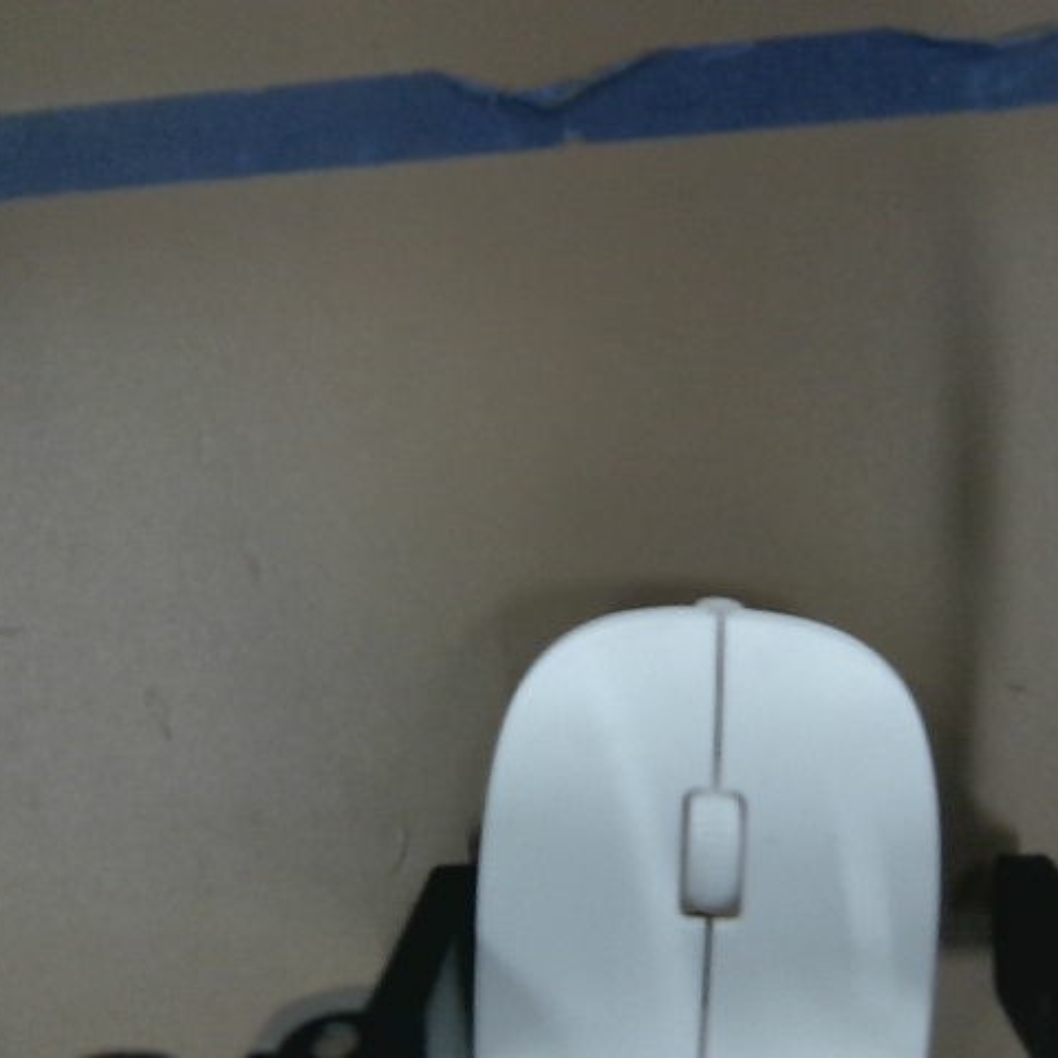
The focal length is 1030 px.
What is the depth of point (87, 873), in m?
0.15
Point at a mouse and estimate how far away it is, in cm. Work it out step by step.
Position in the image: (708, 882)
Opposite edges: (483, 827), (937, 827)
Span in pixels = 937 - 483 = 454 px
Physical span ≈ 5.9 cm
Distance from the camera = focal length * physical span / span in pixels = 1030 * 5.9 / 454 = 13.4 cm
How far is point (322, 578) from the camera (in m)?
0.14
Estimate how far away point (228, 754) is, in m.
0.15
